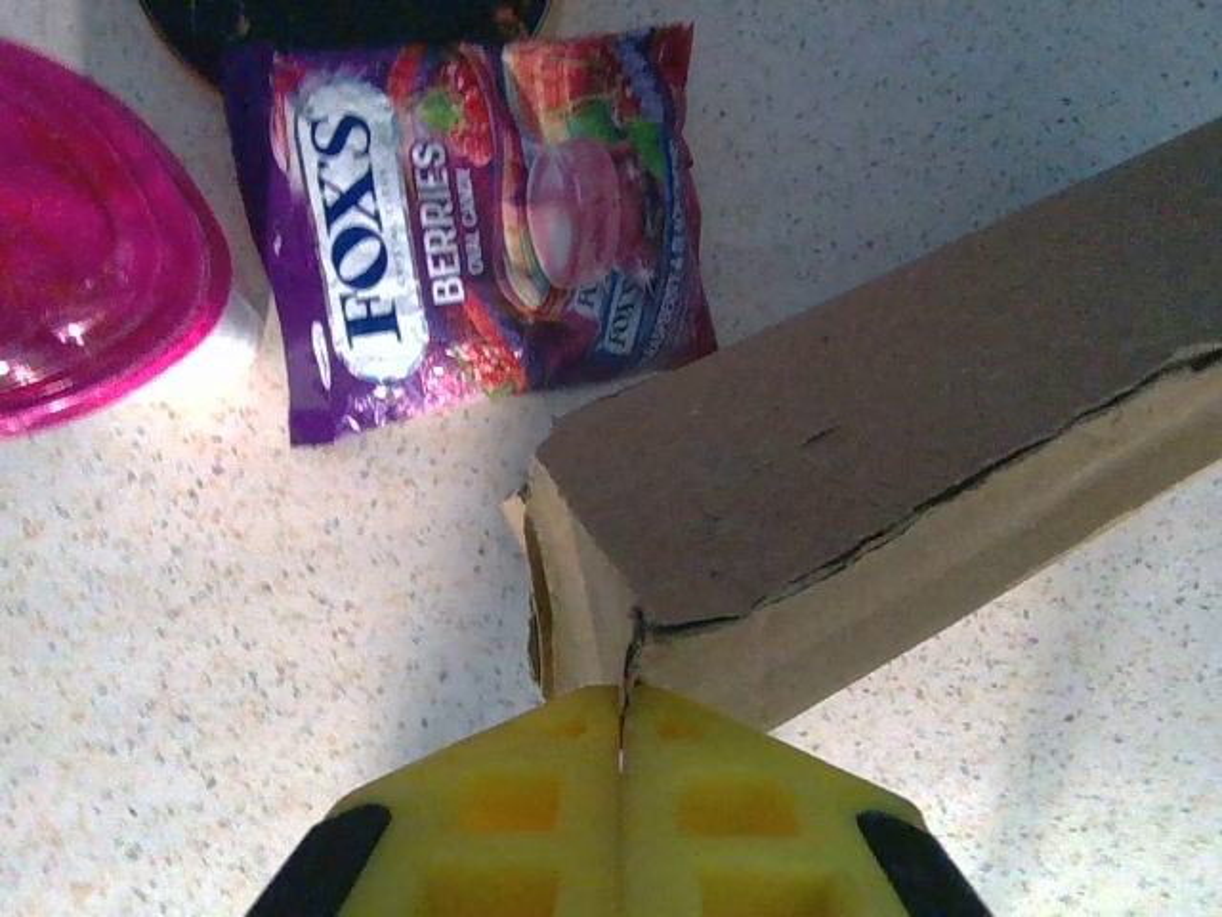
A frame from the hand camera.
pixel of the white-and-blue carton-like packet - no white-and-blue carton-like packet in view
